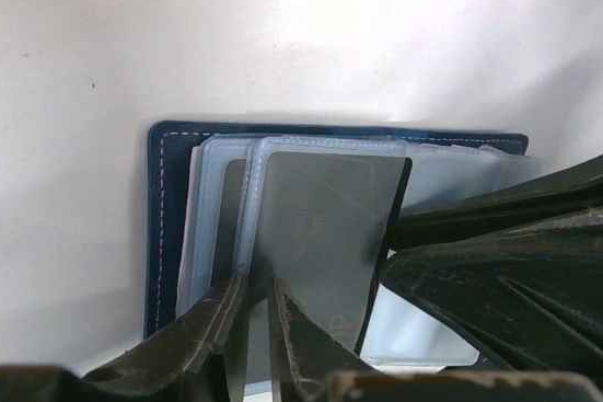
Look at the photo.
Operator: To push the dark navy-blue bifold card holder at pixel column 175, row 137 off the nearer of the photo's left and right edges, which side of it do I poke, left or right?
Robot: right
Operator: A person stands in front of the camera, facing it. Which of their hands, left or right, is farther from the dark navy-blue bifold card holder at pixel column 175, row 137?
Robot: left
